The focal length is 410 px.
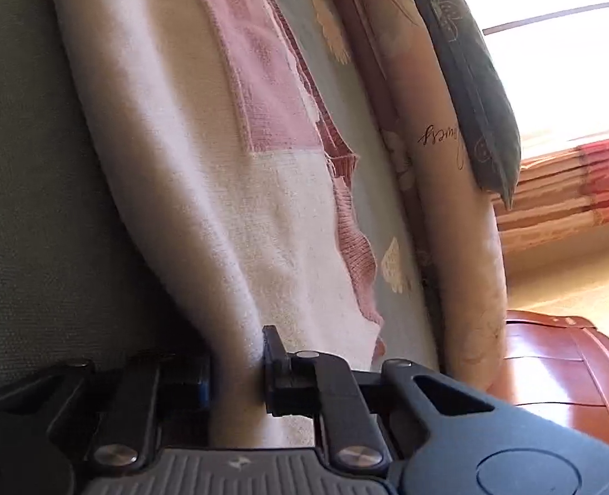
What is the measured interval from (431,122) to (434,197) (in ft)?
0.455

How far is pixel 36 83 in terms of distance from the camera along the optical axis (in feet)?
0.322

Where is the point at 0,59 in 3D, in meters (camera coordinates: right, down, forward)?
(-0.084, -0.054, 0.086)

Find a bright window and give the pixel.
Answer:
(558,1)

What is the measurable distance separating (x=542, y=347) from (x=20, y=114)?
4.775 ft

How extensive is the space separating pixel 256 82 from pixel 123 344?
16.6 cm

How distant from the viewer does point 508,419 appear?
6.8cm

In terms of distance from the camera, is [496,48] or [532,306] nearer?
[532,306]

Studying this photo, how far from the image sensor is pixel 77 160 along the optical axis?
110 mm

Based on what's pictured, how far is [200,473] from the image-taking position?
0.175 feet

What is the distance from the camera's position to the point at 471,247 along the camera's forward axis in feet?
2.499

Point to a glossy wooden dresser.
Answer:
(587, 402)

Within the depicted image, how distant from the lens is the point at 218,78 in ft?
0.566

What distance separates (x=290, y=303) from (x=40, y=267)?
0.382 feet

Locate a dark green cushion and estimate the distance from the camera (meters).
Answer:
(459, 53), 0.744 meters

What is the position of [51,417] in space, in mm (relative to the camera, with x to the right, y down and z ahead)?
(-43, 31, 59)

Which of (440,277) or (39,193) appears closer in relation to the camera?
(39,193)

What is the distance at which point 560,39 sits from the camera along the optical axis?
188.8 cm

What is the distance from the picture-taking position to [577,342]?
3.903 ft

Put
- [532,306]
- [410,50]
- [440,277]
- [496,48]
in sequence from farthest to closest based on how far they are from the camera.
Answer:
[496,48]
[532,306]
[440,277]
[410,50]
